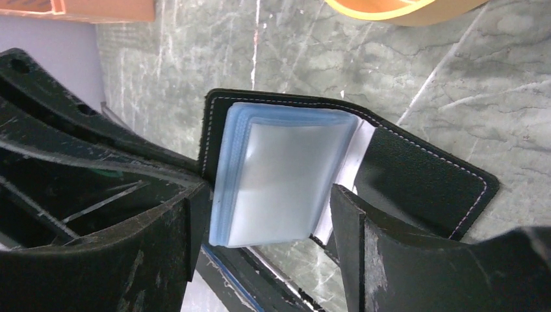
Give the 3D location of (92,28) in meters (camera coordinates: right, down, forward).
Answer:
(-0.371, -0.248, 0.550)

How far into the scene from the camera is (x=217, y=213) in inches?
6.36

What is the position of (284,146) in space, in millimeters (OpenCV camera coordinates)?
(2, -4, 148)

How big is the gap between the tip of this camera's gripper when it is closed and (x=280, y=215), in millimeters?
32

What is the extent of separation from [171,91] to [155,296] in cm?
29.6

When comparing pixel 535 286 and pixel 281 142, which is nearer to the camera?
pixel 535 286

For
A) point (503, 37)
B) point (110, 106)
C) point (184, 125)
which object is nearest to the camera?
point (503, 37)

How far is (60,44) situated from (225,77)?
0.490 m

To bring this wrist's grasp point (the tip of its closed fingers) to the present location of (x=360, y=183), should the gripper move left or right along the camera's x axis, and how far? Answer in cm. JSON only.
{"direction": "right", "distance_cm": 5.2}

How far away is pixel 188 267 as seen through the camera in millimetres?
116

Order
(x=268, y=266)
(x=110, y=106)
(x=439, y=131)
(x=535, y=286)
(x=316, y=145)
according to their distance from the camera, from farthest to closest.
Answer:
(x=110, y=106) → (x=268, y=266) → (x=316, y=145) → (x=439, y=131) → (x=535, y=286)

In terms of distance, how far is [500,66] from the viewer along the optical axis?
0.358 feet

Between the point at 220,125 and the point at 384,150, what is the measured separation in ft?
0.282

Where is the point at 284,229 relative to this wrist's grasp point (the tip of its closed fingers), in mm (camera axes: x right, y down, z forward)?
(9, 30, 34)

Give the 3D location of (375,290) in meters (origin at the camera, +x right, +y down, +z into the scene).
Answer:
(0.027, 0.039, 0.080)

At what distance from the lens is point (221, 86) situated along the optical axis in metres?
0.258

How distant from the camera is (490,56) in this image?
111 mm

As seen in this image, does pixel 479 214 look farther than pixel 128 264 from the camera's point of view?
Yes

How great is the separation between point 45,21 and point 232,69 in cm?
50.3

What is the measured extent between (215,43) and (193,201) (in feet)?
0.580

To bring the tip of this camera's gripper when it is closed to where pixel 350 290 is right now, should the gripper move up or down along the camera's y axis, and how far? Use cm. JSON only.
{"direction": "down", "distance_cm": 3.4}

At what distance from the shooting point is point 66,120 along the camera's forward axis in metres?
0.140

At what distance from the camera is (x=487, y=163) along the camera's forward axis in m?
0.119

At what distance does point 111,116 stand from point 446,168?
0.636 meters

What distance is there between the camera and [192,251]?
0.120 meters

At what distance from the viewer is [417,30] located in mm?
128

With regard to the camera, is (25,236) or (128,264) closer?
(128,264)
